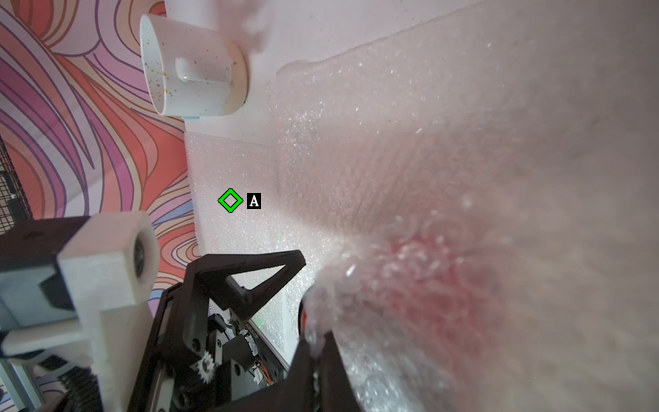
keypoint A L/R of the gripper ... left
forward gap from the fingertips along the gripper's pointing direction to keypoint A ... 12 inches
